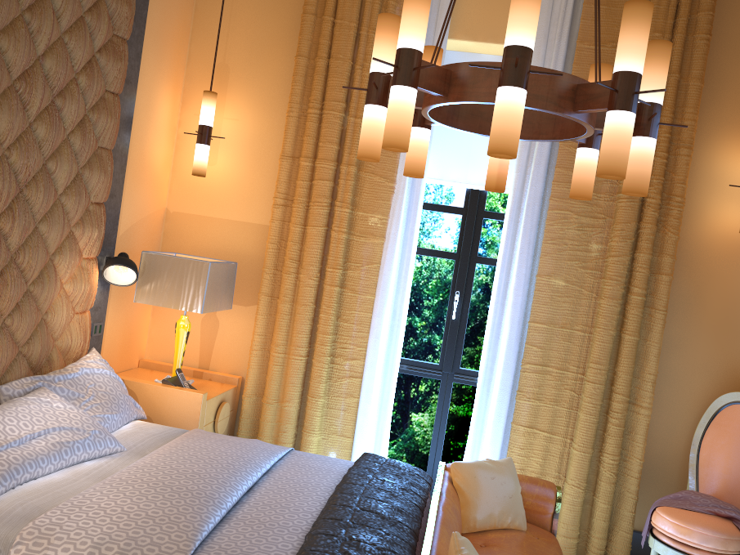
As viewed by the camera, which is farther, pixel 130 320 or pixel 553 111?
pixel 130 320

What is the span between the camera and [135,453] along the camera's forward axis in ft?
10.9

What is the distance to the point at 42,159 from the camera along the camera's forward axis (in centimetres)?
328

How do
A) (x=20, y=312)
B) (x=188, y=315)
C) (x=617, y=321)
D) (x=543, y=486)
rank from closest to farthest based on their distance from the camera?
1. (x=20, y=312)
2. (x=543, y=486)
3. (x=617, y=321)
4. (x=188, y=315)

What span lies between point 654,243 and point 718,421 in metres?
1.08

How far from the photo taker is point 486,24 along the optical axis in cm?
449

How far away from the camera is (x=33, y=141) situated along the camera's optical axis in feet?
10.4

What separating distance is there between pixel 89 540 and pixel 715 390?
3.56 metres

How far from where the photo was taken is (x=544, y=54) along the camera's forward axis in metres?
4.34

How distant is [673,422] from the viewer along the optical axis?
4355mm

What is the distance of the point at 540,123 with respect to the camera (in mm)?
2848

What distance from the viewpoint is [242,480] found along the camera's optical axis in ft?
9.93

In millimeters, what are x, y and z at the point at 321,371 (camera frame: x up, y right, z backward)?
(-577, -297, -4441)

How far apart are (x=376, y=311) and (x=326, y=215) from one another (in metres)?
0.67

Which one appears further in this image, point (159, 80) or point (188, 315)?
point (188, 315)

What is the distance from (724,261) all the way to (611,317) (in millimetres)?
781

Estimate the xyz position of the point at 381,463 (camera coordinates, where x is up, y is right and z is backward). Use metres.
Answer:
(-0.91, 0.06, -3.54)

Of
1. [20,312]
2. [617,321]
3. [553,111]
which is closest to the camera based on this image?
[553,111]

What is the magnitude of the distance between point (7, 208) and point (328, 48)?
2.17 meters

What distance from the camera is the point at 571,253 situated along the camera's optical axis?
429 cm

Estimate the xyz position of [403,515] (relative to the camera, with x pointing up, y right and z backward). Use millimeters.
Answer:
(-956, 134, -2908)

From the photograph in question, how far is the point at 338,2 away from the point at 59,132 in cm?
193
